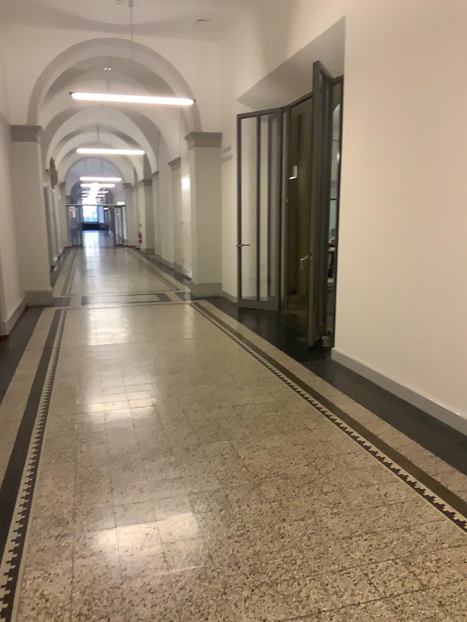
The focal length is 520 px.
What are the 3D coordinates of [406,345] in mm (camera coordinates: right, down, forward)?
(1418, 334, 4223)

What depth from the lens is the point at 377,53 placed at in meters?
4.47

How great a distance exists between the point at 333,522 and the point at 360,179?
3.26 meters

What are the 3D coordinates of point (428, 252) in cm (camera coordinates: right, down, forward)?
(147, -39, 389)

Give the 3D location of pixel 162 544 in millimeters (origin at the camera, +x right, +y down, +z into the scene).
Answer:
(-324, 1120, 2410)

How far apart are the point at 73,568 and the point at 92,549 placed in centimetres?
14

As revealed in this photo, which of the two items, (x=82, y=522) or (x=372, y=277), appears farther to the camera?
(x=372, y=277)

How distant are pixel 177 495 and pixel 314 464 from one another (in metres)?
0.88

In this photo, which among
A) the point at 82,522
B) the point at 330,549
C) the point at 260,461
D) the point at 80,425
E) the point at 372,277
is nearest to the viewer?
the point at 330,549

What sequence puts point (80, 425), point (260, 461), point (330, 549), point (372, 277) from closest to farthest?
point (330, 549) → point (260, 461) → point (80, 425) → point (372, 277)

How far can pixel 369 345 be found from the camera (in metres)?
4.83

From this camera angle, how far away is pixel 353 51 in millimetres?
4895

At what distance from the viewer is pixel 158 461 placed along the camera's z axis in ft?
10.6

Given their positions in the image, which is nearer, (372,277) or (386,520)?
(386,520)

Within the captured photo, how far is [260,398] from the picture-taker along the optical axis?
430 centimetres

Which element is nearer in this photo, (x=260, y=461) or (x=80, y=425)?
(x=260, y=461)

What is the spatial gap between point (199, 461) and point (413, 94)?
3.13 meters

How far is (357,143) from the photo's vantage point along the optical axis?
484 centimetres

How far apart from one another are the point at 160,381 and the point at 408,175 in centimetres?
274

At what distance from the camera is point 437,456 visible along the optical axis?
10.6 ft

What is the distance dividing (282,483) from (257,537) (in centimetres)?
52

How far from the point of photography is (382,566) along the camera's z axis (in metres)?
2.25

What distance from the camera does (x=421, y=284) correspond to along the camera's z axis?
3.99m
